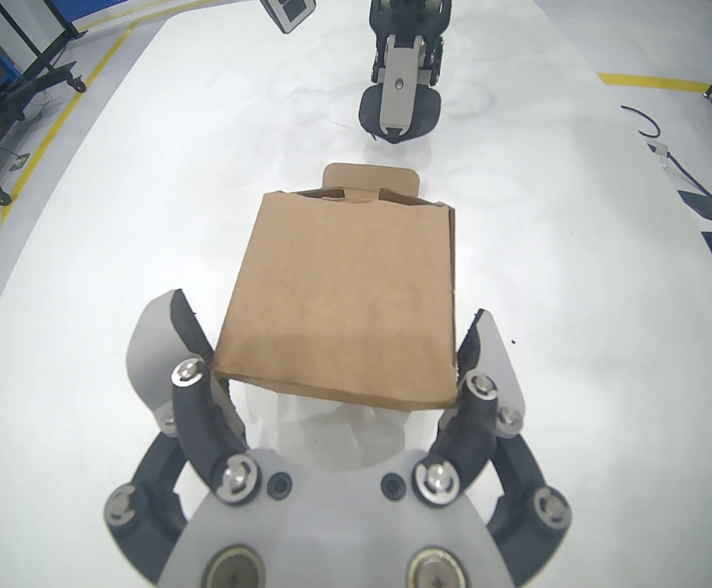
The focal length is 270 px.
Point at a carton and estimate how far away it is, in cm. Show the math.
Pixel: (345, 297)
Edge pixels: (241, 266), (453, 297)
Apparent size = sqrt((453 - 241)**2 + (297 - 266)**2) = 214 px
Physical size ~ 7.7 cm
Distance from the camera = focal length * physical size / apparent size = 270 * 7.7 / 214 = 9.7 cm
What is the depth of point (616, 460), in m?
0.132
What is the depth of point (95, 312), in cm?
19.0
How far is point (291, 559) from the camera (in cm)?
4.7
